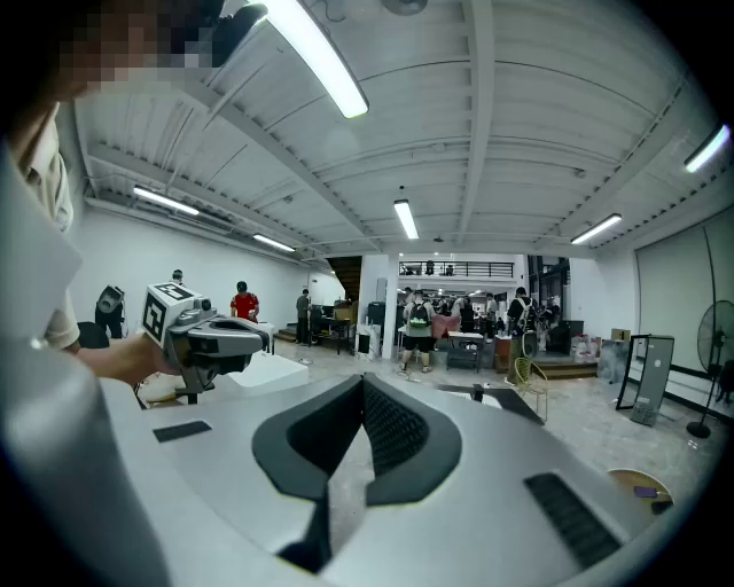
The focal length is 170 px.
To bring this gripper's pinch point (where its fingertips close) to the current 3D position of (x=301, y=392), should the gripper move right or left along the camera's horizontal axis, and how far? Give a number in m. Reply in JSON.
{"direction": "left", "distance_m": 0.026}

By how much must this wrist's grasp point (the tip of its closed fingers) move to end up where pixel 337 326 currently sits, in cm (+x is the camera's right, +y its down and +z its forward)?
(-81.6, 90.7, 434.7)

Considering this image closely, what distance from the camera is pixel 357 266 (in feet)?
16.949

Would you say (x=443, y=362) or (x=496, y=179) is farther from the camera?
(x=443, y=362)

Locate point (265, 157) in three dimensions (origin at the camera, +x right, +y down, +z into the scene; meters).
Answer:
(-1.198, -1.528, 1.541)

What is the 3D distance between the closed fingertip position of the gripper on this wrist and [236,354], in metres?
0.193

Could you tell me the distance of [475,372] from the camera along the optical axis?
3.029 metres

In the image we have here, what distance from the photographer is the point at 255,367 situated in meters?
1.515

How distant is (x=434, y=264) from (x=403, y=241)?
1.776m

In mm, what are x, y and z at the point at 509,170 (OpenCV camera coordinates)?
(1584, -1348, 1399)

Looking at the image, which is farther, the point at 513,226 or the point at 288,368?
the point at 513,226

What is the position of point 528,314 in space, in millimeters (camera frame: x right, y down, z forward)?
(2582, 409, 2224)

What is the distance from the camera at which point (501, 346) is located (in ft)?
9.669

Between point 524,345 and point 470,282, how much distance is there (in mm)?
3494

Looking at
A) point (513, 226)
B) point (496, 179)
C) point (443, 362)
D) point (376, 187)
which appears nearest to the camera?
point (496, 179)

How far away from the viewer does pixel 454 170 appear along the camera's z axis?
5.437 ft

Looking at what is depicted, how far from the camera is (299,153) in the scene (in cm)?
155.9

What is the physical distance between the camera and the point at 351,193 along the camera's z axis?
2368 mm

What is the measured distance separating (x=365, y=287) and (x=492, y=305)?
13.287 ft

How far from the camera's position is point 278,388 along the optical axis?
138.5 cm

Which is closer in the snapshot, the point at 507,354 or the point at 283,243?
the point at 507,354

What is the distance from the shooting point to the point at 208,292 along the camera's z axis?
3.179 metres

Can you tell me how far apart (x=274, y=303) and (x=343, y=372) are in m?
3.189

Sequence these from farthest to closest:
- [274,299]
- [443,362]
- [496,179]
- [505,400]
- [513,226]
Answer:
[274,299] > [443,362] > [513,226] > [496,179] > [505,400]

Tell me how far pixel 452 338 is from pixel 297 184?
13.415 ft

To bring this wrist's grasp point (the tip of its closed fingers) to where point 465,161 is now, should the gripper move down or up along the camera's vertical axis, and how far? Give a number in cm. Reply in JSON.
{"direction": "up", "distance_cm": 144.9}

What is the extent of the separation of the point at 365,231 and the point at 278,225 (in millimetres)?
1899
